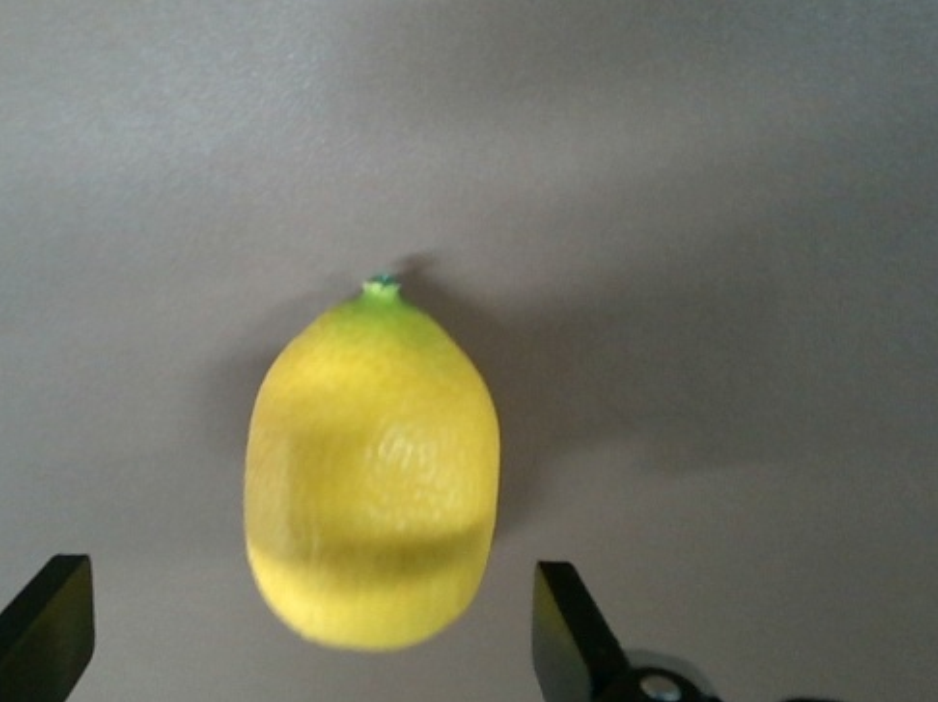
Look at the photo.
Q1. Would the lemon go between two walls 10 cm apart? True or false?
A1. True

Q2. What is the longest dimension of the lemon?
A2. It's 8.8 cm long.

